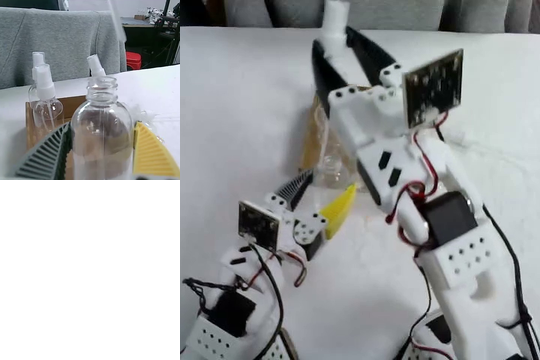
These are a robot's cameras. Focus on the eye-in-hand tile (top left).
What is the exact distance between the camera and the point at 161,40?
2.053m

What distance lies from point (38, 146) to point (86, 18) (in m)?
0.478

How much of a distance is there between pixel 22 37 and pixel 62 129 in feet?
1.342

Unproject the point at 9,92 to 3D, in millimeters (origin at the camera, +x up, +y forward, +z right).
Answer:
(-8, 509, -233)

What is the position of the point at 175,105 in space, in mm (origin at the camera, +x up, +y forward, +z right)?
(-40, 453, 223)

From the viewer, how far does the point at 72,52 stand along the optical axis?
543 mm

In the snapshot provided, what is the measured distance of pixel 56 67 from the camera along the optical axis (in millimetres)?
548

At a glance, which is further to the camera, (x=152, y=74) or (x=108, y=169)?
(x=152, y=74)

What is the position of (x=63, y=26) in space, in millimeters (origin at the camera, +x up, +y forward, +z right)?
(177, 491, -73)

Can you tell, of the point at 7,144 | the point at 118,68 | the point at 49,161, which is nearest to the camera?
the point at 49,161

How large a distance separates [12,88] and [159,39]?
1.939 m

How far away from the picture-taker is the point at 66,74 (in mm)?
574

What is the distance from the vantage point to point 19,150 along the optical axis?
322mm

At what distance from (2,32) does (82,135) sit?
0.421 meters

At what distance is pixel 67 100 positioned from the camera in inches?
14.97

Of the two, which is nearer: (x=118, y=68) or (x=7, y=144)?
(x=7, y=144)

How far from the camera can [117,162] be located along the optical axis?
4.40 inches

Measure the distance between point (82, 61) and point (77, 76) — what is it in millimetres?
55

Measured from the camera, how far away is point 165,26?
192.7cm

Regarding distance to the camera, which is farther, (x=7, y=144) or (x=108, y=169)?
(x=7, y=144)

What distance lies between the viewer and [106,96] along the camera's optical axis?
4.32 inches

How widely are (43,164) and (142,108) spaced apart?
386 millimetres

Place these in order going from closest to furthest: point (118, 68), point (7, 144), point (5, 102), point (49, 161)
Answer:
point (49, 161), point (7, 144), point (5, 102), point (118, 68)
